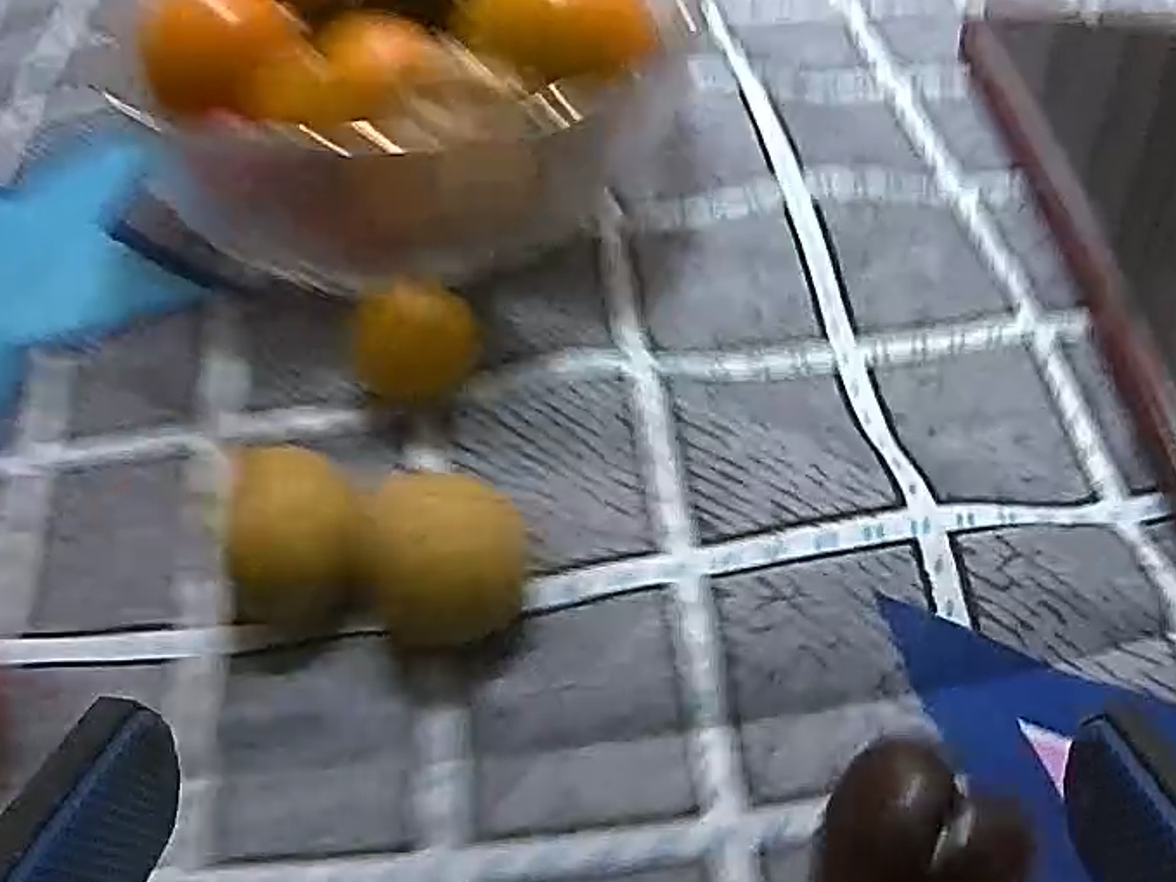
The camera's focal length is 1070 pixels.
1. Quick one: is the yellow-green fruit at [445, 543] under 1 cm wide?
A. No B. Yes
A. No
